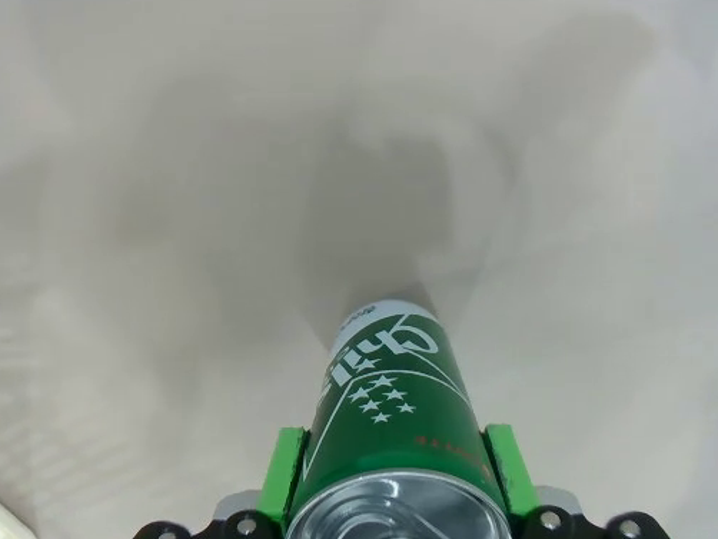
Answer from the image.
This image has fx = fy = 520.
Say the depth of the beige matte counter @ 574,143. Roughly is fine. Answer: 8 in
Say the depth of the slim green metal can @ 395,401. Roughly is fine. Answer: 5 in
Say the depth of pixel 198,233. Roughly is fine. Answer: 9 in
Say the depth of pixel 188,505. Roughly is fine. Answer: 10 in
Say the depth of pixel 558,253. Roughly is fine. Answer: 9 in
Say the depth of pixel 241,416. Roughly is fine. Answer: 10 in
